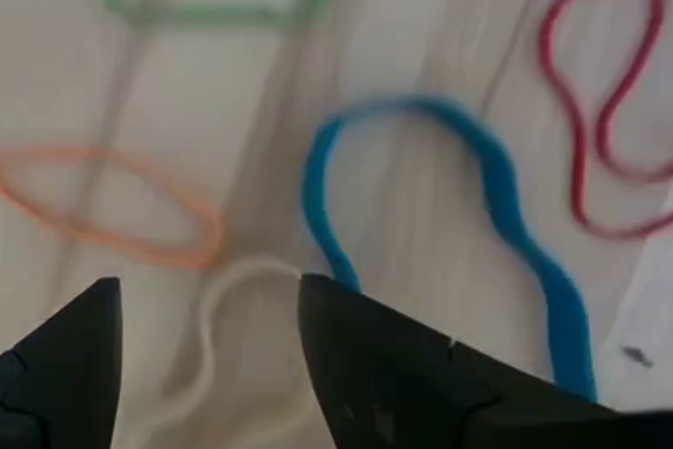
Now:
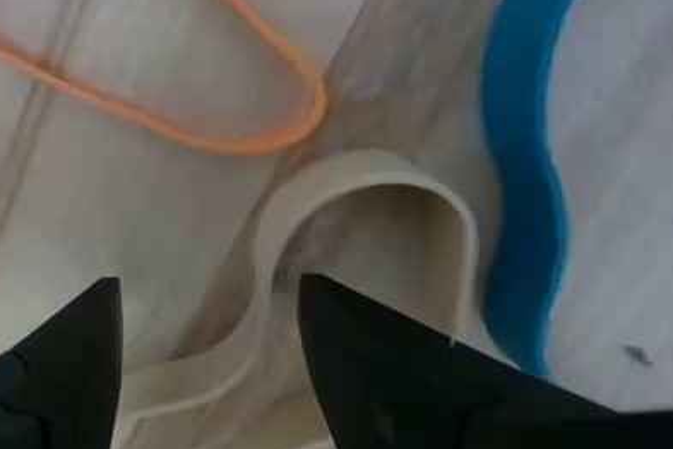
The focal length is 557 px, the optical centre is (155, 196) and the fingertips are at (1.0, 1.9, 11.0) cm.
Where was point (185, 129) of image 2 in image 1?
[149, 250]
